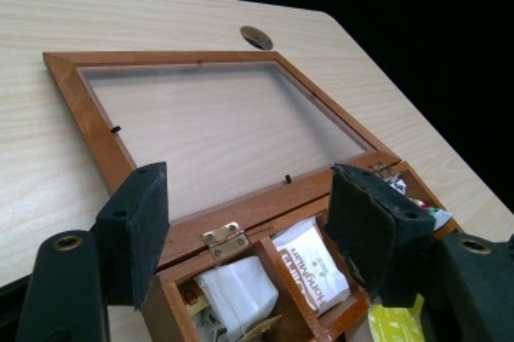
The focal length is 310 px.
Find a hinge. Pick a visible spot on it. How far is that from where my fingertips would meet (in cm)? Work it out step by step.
Where the fingertips would meet: at (250, 191), depth ≈ 11.4 cm
Hinge: at (224, 240), depth ≈ 16.7 cm
Forward = object depth - fingertip depth = 16.7 - 11.4 = 5.3 cm
Right of the fingertips ≈ -0.9 cm
Down from the fingertips ≈ 3.0 cm
Total distance = √(forward² + right² + down²) = √(5.3² + (-0.9)² + 3.0²) = 6.2 cm
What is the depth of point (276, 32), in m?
0.447
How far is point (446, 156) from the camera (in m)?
0.452
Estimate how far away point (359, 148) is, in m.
0.302
